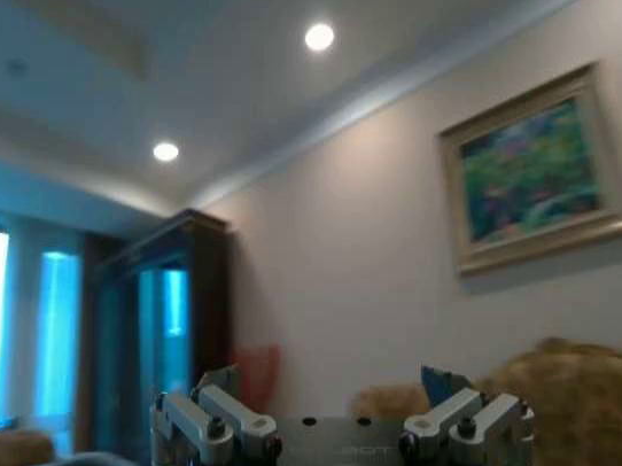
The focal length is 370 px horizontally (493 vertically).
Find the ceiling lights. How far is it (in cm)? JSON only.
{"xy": [321, 37], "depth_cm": 231.3}
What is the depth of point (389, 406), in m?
1.926
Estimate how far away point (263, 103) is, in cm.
275.6
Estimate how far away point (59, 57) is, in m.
2.220
